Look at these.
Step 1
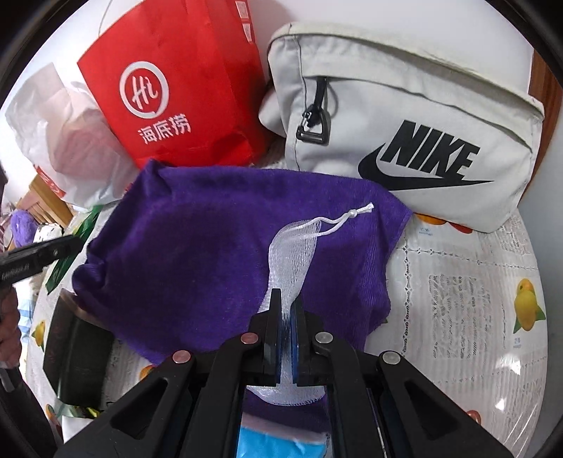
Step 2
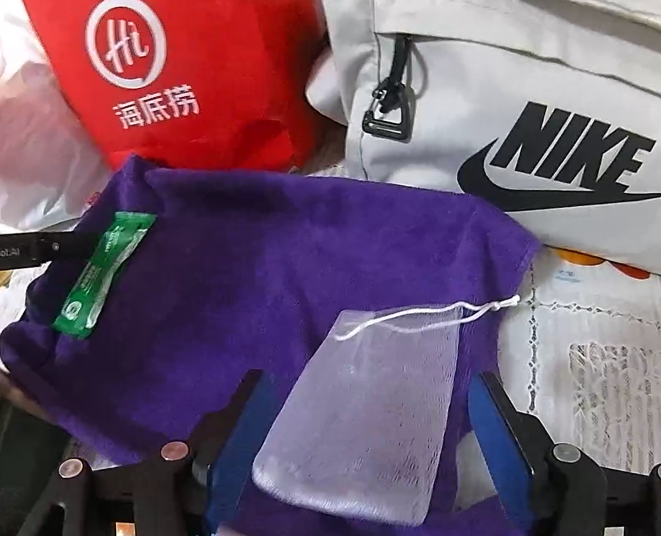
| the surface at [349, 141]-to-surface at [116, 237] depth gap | 0.06 meters |
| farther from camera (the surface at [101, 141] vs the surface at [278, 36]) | the surface at [101, 141] |
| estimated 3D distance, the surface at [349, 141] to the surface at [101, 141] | 0.27 meters |
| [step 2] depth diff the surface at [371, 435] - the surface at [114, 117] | -0.14 meters |
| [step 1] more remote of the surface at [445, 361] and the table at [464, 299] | the table at [464, 299] |
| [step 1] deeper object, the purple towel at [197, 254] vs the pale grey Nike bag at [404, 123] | the purple towel |
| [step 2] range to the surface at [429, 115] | 0.20 meters |
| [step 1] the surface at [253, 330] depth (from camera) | 0.09 meters |
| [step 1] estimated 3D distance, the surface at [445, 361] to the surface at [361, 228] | 0.14 meters |
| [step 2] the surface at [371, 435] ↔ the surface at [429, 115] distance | 0.17 meters |
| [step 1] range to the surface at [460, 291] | 0.15 meters |
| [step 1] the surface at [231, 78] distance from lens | 0.18 meters |
